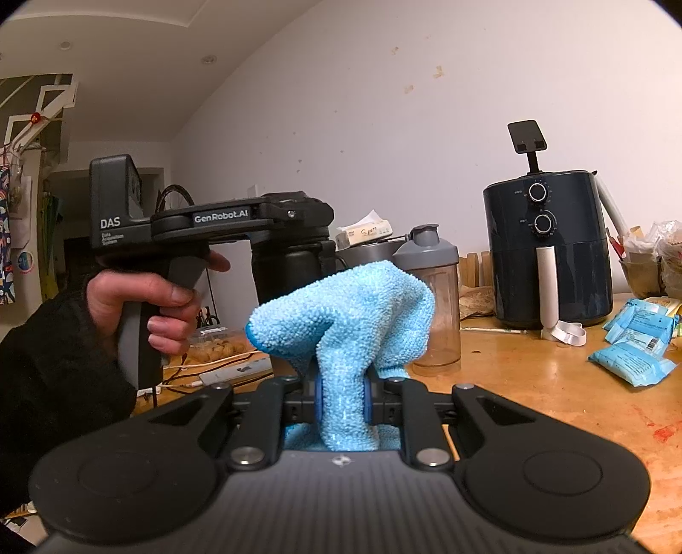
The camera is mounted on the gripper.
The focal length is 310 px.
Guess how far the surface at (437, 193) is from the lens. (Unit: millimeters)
1050mm
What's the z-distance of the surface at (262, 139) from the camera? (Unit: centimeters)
160.9cm
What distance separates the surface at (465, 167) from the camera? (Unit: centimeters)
96.4cm
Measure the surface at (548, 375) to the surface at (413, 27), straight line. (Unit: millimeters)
1319mm
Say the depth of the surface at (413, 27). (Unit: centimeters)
94.1cm
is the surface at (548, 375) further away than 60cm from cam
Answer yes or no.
No
